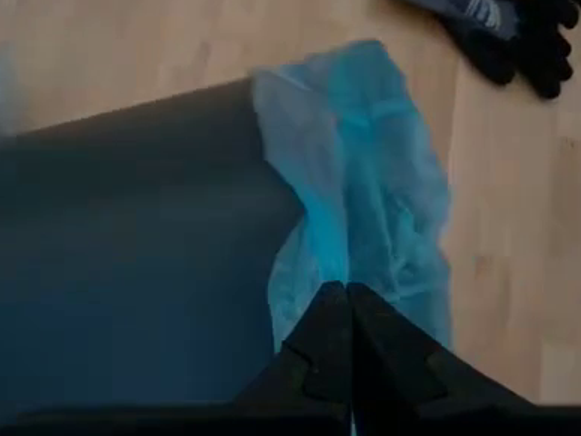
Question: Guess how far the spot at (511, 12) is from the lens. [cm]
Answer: Close to 52.5 centimeters.

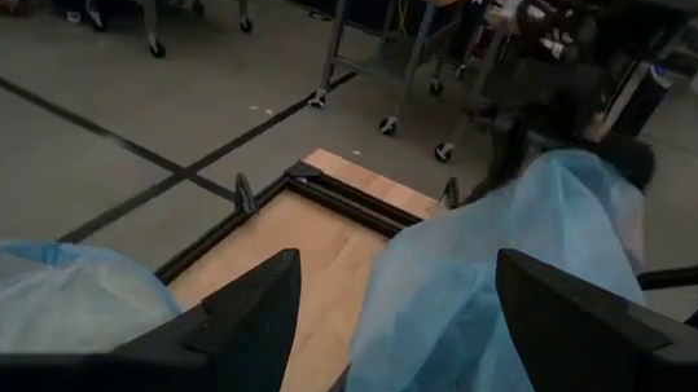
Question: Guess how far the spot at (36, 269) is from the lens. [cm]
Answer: Close to 46.0 centimeters.

